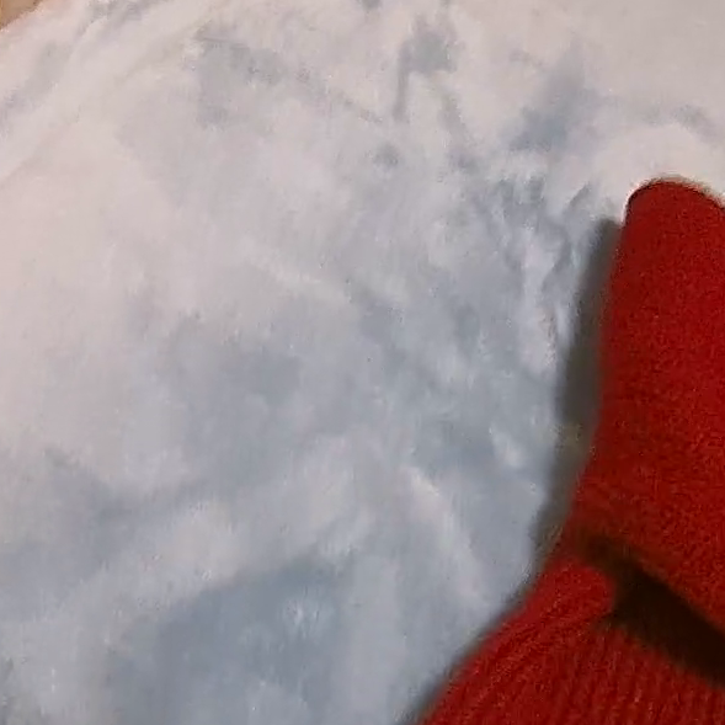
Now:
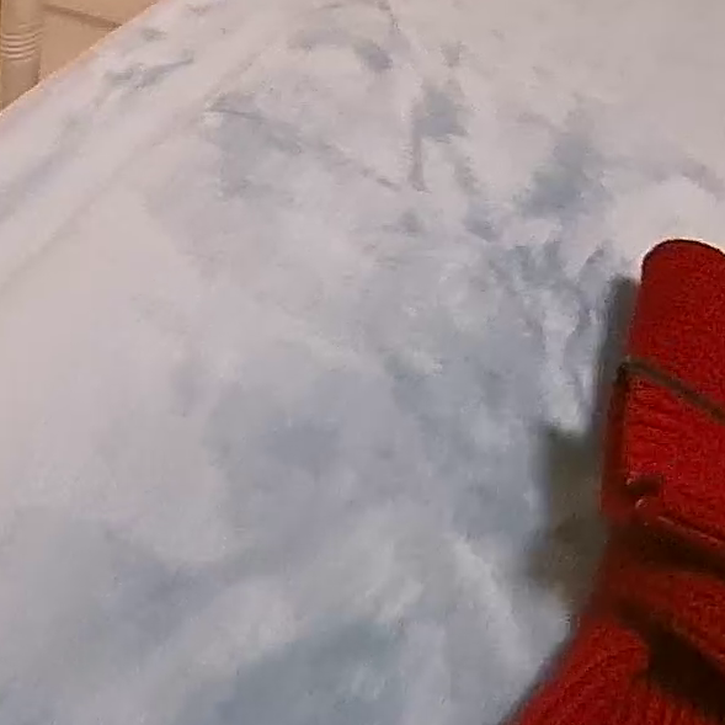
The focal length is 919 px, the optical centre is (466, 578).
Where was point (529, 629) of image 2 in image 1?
[488, 567]
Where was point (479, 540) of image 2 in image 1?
[440, 475]
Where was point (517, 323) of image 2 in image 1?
[495, 258]
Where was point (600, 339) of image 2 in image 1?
[579, 277]
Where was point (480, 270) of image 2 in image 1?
[460, 204]
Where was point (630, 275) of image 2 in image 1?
[615, 215]
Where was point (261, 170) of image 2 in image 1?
[239, 99]
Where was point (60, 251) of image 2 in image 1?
[28, 177]
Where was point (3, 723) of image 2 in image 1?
out of view
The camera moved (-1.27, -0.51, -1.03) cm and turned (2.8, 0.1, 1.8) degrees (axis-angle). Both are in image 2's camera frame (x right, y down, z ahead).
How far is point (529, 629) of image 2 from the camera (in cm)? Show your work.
Match in image 1: (488, 567)
Lens distortion: small
Corrected for the turn = (488, 567) rotated by (-2.8, -0.1, -1.8) degrees = (487, 611)
Parallax in x = 487 - 529 = -42 px
Pixels from centre = 487 - 466 = 21 px
Depth = (focal length · move right - pixels from centre · move ahead) / parallax = (919 · (-1.27) - 21 · (-1.03)) / (-42) = (-1167.13 - (-21.63)) / (-42) = -1145.5 / (-42) = 27.3 cm
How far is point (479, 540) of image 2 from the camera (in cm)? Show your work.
Match in image 1: (440, 475)
Lens distortion: small
Corrected for the turn = (440, 475) rotated by (-2.8, -0.1, -1.8) degrees = (436, 521)
Parallax in x = 436 - 479 = -43 px
Pixels from centre = 436 - 466 = -30 px
Depth = (focal length · move right - pixels from centre · move ahead) / parallax = (919 · (-1.27) - (-30) · (-1.03)) / (-43) = (-1167.13 - 30.9) / (-43) = -1198.03 / (-43) = 27.9 cm
